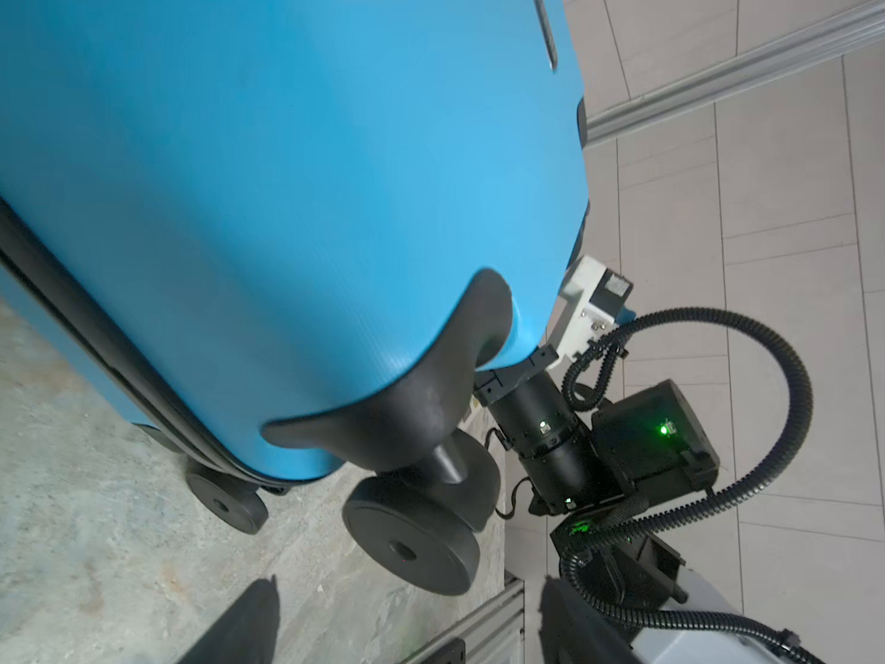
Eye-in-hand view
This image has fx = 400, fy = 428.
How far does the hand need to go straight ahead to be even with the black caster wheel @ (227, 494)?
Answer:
13.0 cm ahead.
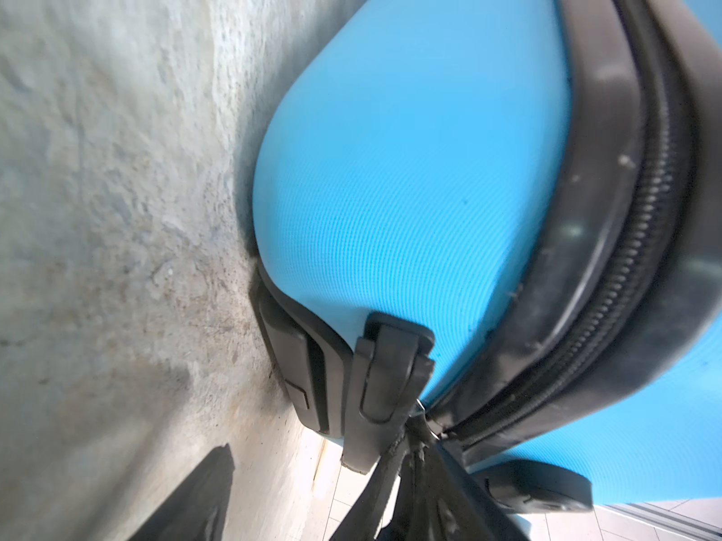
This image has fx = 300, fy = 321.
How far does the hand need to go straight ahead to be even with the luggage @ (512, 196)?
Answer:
1.3 cm ahead.
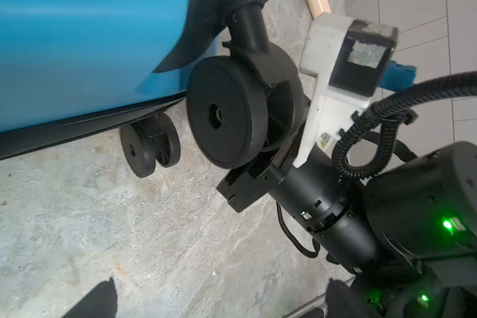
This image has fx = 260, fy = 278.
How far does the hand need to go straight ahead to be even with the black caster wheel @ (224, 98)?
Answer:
6.8 cm ahead.
